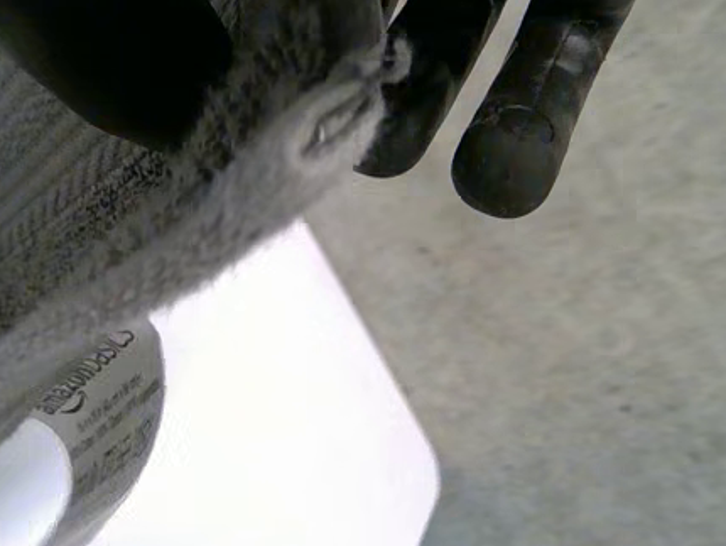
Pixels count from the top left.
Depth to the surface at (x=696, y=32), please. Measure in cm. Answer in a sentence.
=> The depth of the surface at (x=696, y=32) is 58.3 cm.
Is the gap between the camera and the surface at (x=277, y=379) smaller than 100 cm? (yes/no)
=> Yes.
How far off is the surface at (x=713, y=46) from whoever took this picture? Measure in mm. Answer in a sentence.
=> From the viewpoint of this photo, the surface at (x=713, y=46) is 582 mm away.
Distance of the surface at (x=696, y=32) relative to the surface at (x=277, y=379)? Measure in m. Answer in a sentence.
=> The real-world distance between the surface at (x=277, y=379) and the surface at (x=696, y=32) is approximately 0.467 m.
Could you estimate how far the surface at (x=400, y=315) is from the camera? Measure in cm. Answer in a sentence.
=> From the viewpoint of this photo, the surface at (x=400, y=315) is 75.5 cm away.
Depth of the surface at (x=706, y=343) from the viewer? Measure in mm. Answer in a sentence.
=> Seen from the camera, the surface at (x=706, y=343) lies at a depth of 659 mm.
